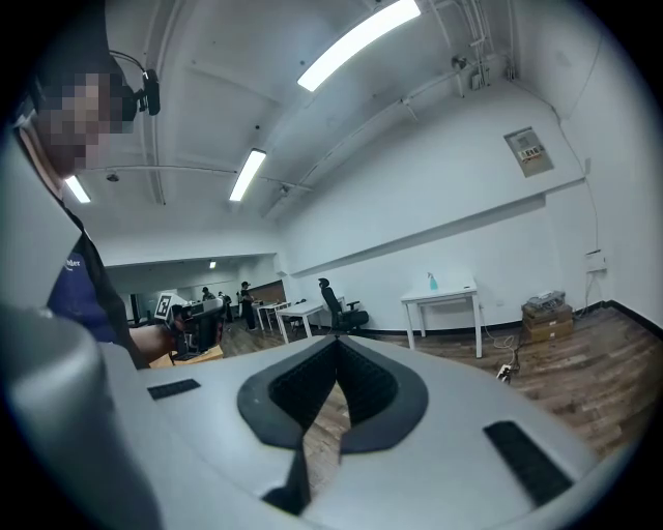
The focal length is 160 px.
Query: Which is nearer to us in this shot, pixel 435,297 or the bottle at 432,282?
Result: Pixel 435,297.
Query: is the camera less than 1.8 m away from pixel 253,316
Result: Nope.
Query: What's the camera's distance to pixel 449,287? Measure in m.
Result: 1.51 m.
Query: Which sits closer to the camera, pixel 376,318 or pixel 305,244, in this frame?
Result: Pixel 376,318.
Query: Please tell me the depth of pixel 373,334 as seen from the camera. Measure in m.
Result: 2.50 m.
